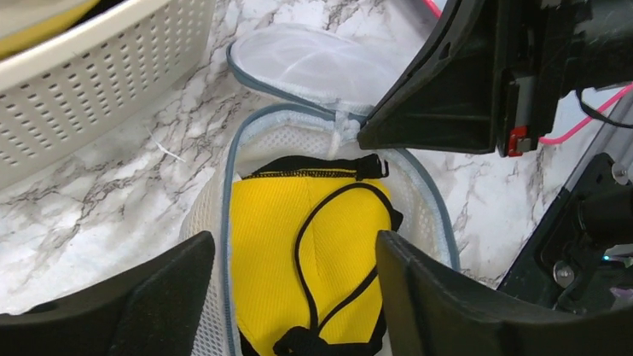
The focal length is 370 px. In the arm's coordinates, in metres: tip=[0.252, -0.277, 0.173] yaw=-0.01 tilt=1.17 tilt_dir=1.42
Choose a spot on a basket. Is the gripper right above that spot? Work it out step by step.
Basket: at (31, 107)
Spot straight below the gripper: (258, 256)
Error right in the picture ≈ -0.122 m
Error up in the picture ≈ 0.070 m
Picture right, in the arm's axes = (cos(yaw), sin(yaw)) = (cos(-0.01), sin(-0.01)) = (1.000, -0.010)
Picture up, in the arm's axes = (-sin(yaw), cos(yaw)) = (0.010, 1.000)
Move = error right × picture right + error up × picture up = -0.122 × (1.000, -0.010) + 0.070 × (0.010, 1.000) = (-0.121, 0.071) m
Target = tip + move = (0.252, -0.277) + (-0.121, 0.071) = (0.131, -0.206) m
Length of the move = √((-0.121)² + 0.071²) = 0.140 m
Lined up (within 0.02 m)? 0.140 ≥ 0.02, so no
